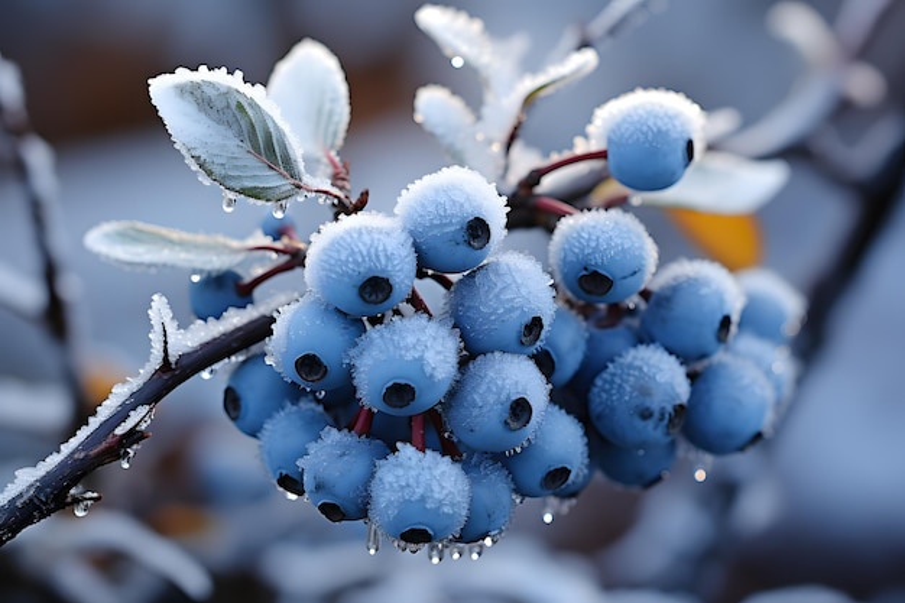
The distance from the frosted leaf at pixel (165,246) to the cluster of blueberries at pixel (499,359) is 4.1 centimeters.
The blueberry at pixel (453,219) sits 15.4 centimeters from the camera.
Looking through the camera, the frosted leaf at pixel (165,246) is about 17.1 centimeters away.
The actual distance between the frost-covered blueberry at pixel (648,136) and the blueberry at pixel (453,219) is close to 2.9 centimeters.
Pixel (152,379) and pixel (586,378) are 5.1 centimeters apart.
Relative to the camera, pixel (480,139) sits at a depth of 18.1 centimeters.
